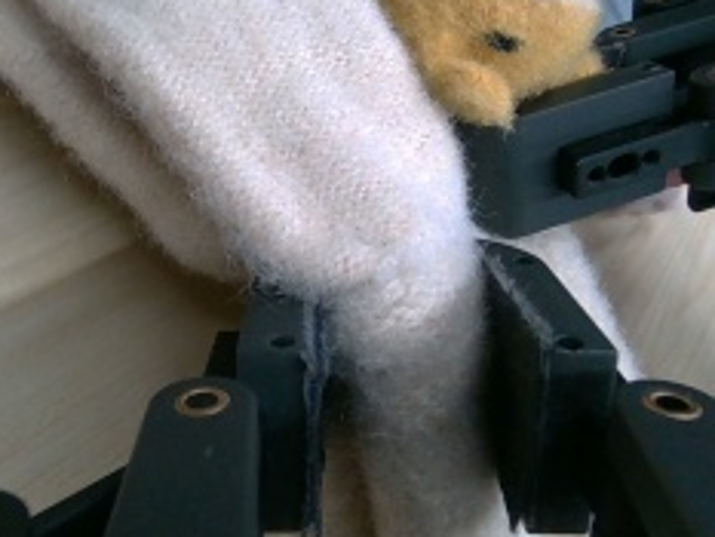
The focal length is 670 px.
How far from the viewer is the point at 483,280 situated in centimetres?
9.4

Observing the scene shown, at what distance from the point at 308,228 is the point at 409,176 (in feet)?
0.05

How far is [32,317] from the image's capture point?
10.4cm

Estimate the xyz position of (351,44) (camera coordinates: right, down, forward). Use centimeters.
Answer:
(-0.1, -2.8, 8.4)

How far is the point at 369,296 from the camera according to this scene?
85mm

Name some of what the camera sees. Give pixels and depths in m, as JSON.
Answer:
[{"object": "woolly fabric", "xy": [302, 164], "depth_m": 0.082}]

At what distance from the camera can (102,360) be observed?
0.361ft

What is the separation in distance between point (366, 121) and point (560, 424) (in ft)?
0.14

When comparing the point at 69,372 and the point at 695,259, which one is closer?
the point at 69,372

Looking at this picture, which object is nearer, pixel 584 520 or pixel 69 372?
pixel 584 520

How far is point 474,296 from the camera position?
91 millimetres

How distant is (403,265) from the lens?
8.6 centimetres

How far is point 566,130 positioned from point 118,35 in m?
0.06

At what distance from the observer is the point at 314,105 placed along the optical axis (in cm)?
8.1

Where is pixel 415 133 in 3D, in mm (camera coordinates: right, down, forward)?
(8, -18, 88)

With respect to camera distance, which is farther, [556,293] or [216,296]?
[216,296]

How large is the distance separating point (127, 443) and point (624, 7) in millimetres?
288

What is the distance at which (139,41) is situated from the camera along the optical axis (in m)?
0.08
